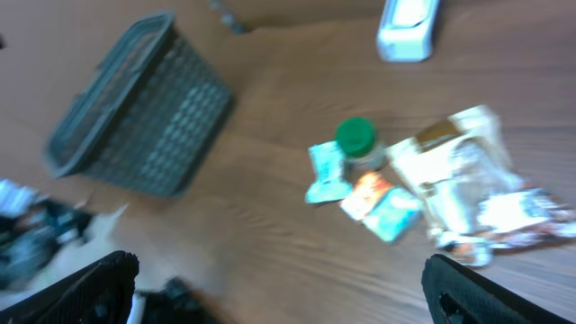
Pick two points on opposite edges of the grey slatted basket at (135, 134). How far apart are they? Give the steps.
Physical span: about 35.7 cm
Edges: (92, 81), (205, 153)
Span in the image = sqrt((205 - 92)^2 + (153 - 81)^2) = 134 px
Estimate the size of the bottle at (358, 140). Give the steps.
Physical span: about 9.3 cm
Edges: (348, 119), (373, 168)
Span in the image = sqrt((373 - 348)^2 + (168 - 119)^2) = 55 px
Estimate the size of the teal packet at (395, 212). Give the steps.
Physical span: about 7.8 cm
Edges: (377, 234), (412, 194)
Span in the image = sqrt((412 - 377)^2 + (234 - 194)^2) = 53 px
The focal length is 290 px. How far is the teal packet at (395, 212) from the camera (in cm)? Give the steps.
Depth = focal length * physical span / span in the image = 290 * 7.8 / 53 = 42.7 cm
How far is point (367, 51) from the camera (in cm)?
64.7
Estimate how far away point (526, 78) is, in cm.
43.9
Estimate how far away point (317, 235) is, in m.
0.516
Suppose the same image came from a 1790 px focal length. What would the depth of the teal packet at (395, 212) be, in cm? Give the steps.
Depth = focal length * physical span / span in the image = 1790 * 7.8 / 53 = 263.4 cm
